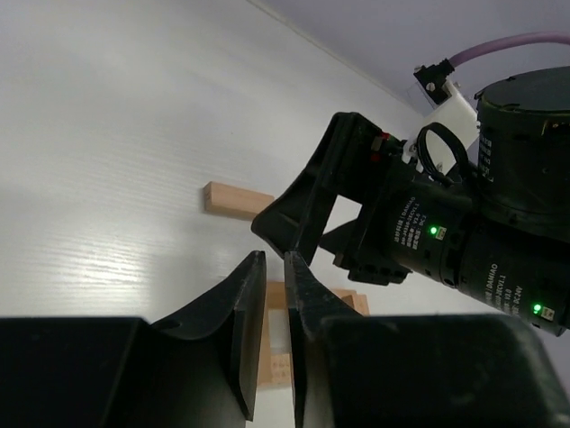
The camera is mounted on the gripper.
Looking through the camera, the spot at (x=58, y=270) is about 236mm away.
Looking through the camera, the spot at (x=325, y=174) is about 213mm away.
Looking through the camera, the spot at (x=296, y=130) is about 467mm away.
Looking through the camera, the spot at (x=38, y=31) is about 287mm away.
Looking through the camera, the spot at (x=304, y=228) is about 219mm away.
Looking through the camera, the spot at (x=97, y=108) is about 296mm away.
